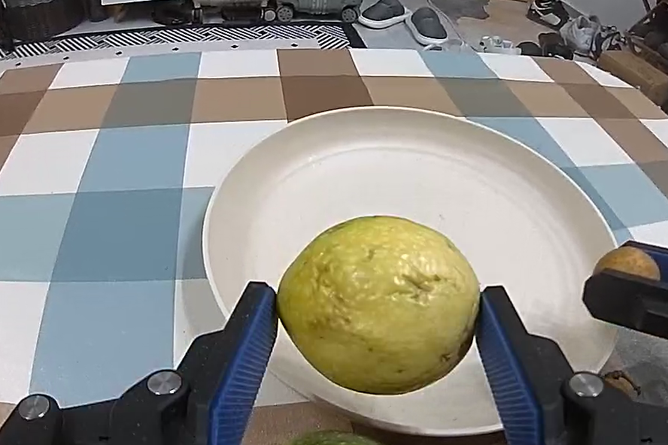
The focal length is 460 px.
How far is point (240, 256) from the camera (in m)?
0.205
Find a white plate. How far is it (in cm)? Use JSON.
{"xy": [388, 169], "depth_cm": 27.6}
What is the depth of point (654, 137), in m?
0.389
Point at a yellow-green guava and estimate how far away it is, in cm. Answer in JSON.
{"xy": [378, 304], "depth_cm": 9.7}
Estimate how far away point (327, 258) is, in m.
0.104
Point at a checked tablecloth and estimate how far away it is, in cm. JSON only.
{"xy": [11, 228], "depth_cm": 19.7}
